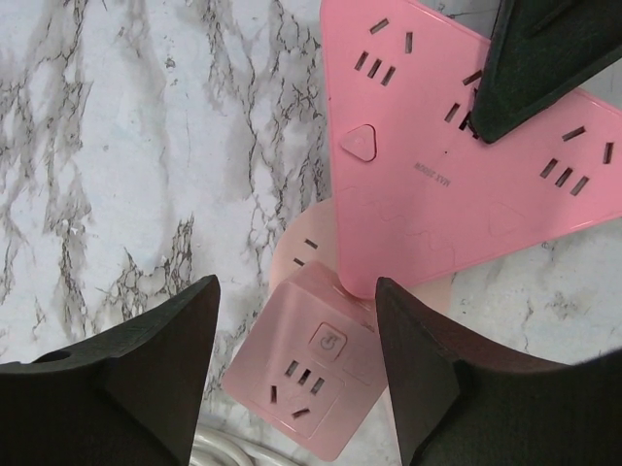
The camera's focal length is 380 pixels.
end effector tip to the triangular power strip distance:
6 centimeters
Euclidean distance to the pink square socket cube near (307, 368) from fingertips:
4 centimeters
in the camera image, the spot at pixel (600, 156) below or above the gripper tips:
above
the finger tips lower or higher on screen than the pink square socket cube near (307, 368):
higher
